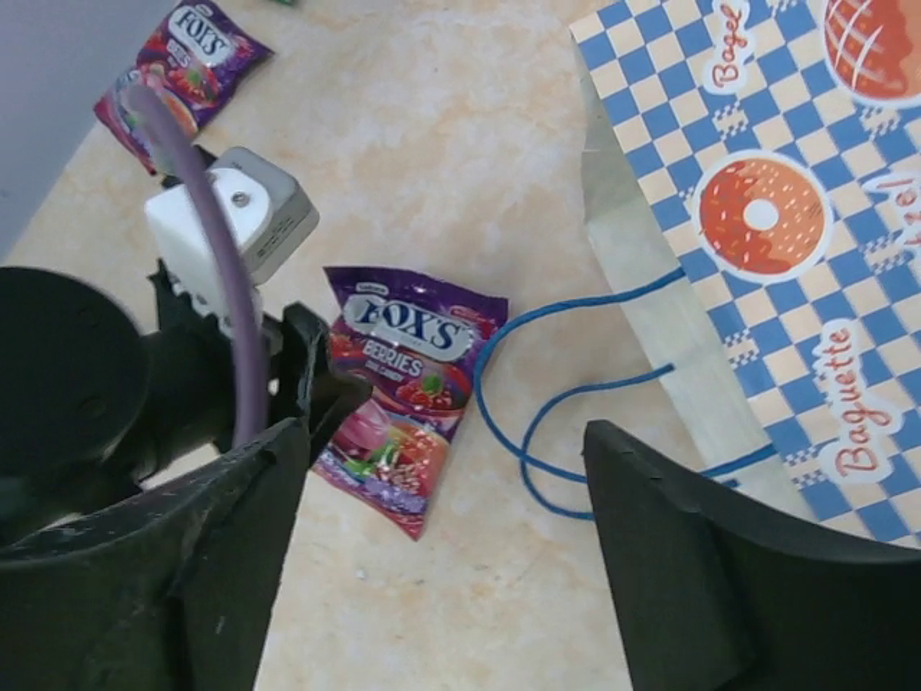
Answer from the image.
Along the line the hand is pointing, how far ahead of the fingertips does the paper bag at x=749, y=216 lie? Answer in millimetres. A rough figure will do. -> 96 millimetres
For alignment with the paper bag at x=749, y=216, what lateral step should the arm take? Answer in millimetres. A rough figure will do. -> 115 millimetres to the right
